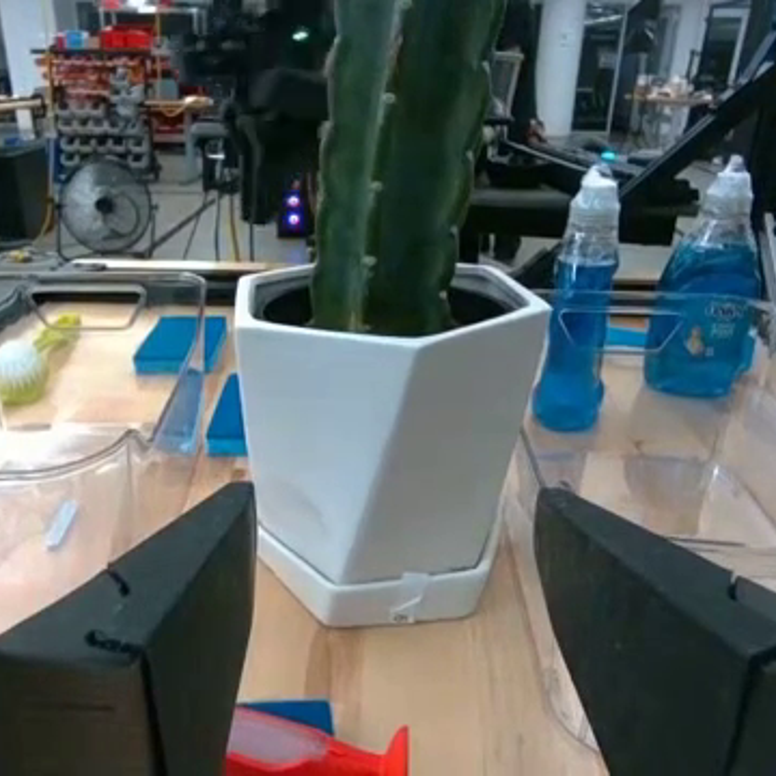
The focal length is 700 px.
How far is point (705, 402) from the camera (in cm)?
54.7
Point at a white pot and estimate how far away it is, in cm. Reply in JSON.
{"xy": [384, 417], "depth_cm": 27.3}
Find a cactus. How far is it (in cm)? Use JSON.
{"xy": [408, 67], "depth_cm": 24.3}
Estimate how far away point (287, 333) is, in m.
0.28
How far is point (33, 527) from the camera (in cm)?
33.7
